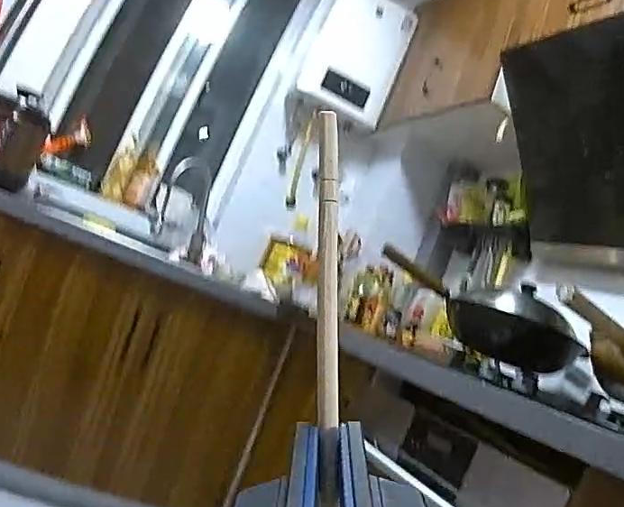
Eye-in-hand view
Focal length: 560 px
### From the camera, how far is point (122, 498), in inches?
56.3 inches

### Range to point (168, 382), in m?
1.474 meters

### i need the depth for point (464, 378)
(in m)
0.841 meters

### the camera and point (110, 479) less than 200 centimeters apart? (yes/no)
yes

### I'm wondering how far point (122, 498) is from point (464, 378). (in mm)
1111 millimeters

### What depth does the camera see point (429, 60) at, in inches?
76.1 inches

